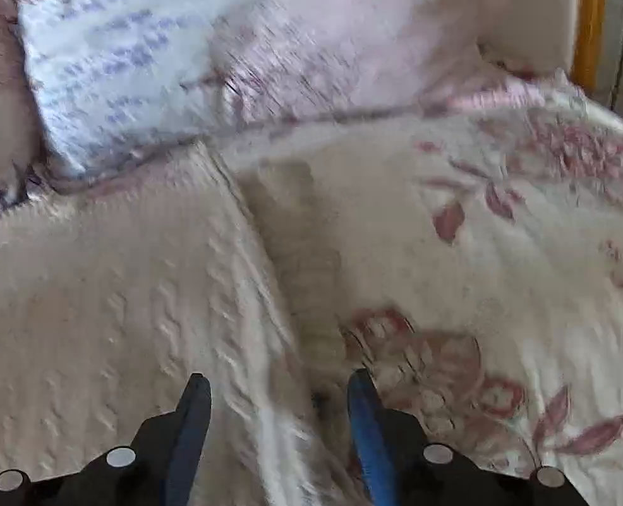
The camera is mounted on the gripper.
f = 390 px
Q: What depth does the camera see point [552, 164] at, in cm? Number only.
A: 25.8
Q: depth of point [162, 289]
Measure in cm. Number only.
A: 19.3
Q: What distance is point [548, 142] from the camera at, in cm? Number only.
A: 27.9
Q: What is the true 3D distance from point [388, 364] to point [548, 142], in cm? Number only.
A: 25.2
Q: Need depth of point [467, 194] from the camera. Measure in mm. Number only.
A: 236
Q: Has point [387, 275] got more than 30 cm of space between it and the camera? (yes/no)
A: No
